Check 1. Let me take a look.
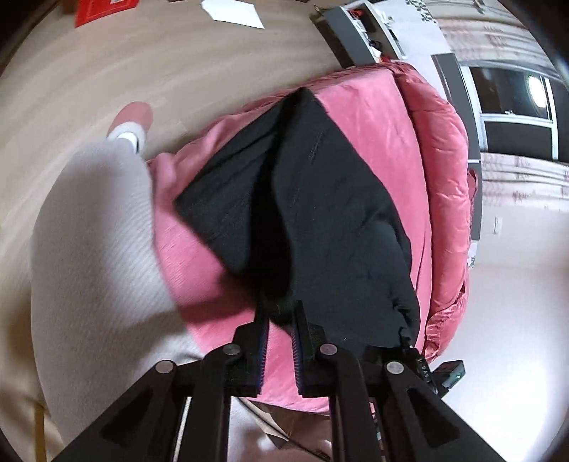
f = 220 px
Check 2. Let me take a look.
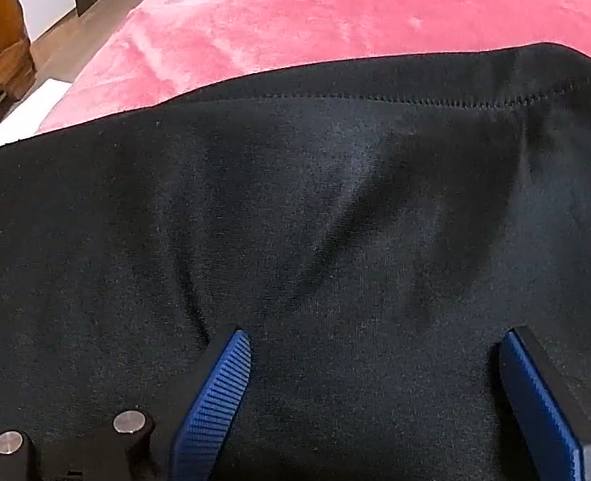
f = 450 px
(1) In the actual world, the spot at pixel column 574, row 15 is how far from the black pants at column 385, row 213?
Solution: Approximately 283 mm.
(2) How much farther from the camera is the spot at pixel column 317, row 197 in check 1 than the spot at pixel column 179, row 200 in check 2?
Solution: 33 mm.
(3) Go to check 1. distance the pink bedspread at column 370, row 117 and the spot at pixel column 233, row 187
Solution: Approximately 310 mm.
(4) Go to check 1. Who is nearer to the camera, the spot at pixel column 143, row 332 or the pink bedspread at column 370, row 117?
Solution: The spot at pixel column 143, row 332.
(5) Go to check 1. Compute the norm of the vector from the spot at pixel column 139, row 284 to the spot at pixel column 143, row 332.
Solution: Approximately 26 mm.
